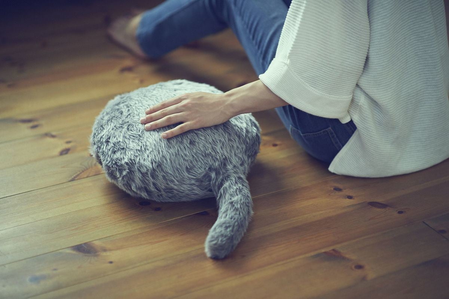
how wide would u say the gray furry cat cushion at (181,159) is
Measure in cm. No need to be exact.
about 32 cm
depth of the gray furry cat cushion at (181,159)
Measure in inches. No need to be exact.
about 46 in
